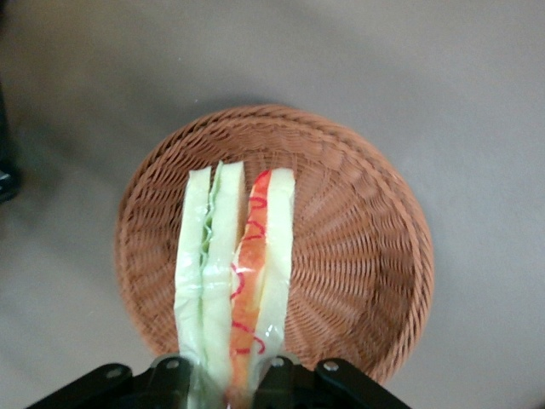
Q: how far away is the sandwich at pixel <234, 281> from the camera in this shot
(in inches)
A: about 4.9 inches
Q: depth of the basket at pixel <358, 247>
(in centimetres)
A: about 31.6 centimetres
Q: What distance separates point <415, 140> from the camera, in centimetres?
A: about 30.3 centimetres
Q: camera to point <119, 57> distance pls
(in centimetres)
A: about 33.4 centimetres
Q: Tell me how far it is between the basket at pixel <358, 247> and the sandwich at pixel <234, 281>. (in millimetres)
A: about 215 millimetres
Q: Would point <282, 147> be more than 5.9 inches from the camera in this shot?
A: yes
